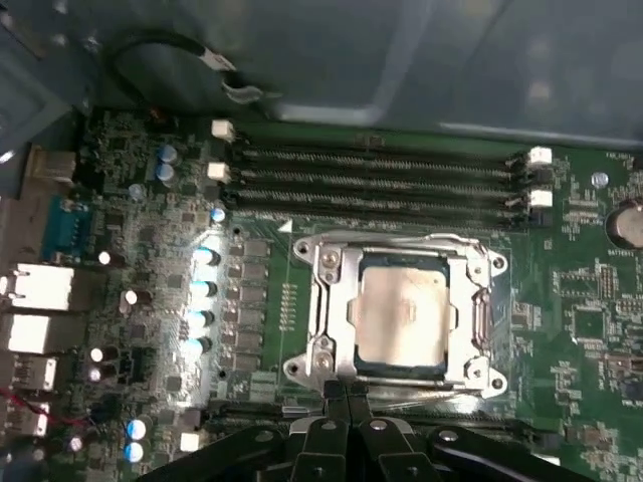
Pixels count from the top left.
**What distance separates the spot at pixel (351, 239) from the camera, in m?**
I'd estimate 0.188 m.

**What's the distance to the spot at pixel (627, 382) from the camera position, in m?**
That's 0.185 m.

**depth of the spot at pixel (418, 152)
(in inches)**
Roughly 7.7 in from the viewpoint.

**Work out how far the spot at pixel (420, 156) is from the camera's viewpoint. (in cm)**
Depth: 19.6 cm.

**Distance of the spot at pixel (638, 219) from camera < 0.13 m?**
No

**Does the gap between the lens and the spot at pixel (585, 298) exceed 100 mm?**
Yes

